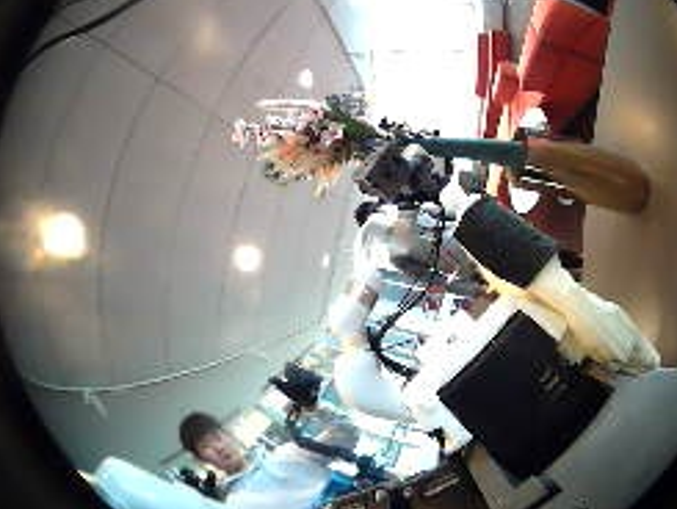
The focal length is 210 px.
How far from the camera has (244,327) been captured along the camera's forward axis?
2.417m

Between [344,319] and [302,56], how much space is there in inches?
114.66

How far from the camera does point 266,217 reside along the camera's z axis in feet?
7.632

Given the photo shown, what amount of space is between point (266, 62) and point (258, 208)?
157.3 centimetres

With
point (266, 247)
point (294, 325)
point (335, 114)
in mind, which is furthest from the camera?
point (294, 325)

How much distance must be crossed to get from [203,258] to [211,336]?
2.809 feet

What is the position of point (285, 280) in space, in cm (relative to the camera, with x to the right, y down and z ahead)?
(-72.8, 37.0, 290.7)

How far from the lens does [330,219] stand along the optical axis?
3.484 meters

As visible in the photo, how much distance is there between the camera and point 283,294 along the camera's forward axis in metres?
2.920

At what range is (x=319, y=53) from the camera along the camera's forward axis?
79.91 inches

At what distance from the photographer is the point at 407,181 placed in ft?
0.933

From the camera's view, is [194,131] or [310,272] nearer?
[194,131]

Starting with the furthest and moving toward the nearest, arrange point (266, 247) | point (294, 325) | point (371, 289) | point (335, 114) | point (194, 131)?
1. point (294, 325)
2. point (266, 247)
3. point (194, 131)
4. point (371, 289)
5. point (335, 114)

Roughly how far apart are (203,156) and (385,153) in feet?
6.063

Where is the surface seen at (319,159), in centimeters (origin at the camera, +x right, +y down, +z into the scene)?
(-3.9, -17.0, 35.4)

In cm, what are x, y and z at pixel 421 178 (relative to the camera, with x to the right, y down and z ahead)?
(12.6, -11.5, 28.8)

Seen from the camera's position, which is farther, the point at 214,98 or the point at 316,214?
the point at 316,214

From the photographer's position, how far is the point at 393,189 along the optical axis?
11.21 inches

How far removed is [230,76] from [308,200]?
5.945ft

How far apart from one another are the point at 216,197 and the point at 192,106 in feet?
2.670

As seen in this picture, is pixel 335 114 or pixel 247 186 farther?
pixel 247 186

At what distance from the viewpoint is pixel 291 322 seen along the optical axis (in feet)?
10.593

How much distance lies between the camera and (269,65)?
159.4cm
